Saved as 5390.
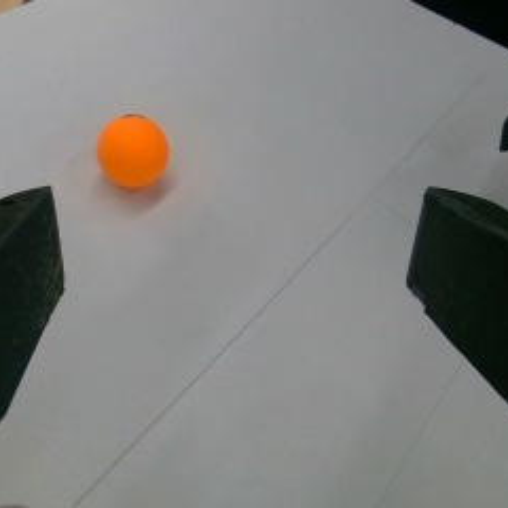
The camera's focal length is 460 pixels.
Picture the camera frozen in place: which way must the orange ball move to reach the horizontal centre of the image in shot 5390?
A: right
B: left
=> A: right
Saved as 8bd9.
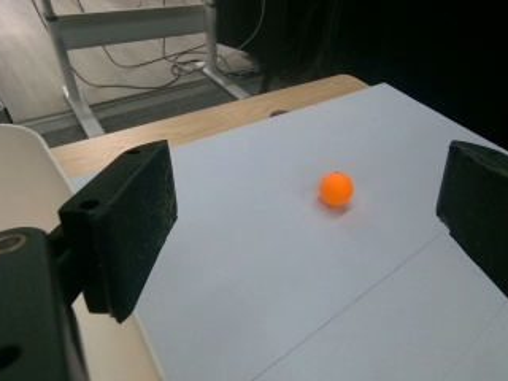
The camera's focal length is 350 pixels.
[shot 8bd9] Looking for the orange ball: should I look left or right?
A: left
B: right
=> B: right
